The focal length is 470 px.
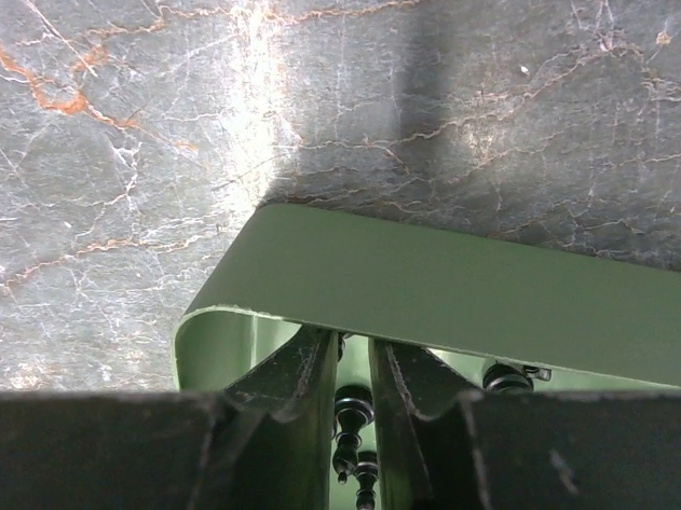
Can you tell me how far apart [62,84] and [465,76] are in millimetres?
119

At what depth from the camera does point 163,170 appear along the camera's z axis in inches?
5.99

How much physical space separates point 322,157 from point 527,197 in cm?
6.5

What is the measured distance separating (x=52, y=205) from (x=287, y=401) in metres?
0.136

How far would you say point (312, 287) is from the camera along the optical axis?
0.367 feet

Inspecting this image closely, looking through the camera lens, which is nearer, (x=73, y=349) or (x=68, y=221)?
(x=68, y=221)

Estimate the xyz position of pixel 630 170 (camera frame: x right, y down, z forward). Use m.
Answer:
(0.086, -0.025, 0.134)

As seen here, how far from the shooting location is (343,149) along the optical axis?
141 millimetres

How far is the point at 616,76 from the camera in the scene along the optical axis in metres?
0.121

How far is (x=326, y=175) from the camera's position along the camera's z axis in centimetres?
14.6

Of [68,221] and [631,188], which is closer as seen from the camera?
[631,188]

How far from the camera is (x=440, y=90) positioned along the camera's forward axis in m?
0.129

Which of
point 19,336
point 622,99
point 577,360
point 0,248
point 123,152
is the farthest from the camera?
point 19,336

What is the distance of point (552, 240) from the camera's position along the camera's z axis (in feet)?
0.486

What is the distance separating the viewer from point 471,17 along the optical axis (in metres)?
0.118

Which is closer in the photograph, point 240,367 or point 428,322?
point 428,322

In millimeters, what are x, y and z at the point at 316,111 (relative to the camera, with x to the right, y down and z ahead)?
(-7, -42, 136)

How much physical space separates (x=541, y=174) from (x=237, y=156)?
0.093 metres

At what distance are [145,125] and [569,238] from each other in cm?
13.9

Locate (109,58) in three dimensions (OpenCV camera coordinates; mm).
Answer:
(-66, -57, 135)

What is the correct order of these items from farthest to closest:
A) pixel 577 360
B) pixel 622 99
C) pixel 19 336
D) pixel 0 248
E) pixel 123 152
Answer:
1. pixel 19 336
2. pixel 0 248
3. pixel 123 152
4. pixel 622 99
5. pixel 577 360

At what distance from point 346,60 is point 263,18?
0.025 metres

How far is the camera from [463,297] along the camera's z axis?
0.117m
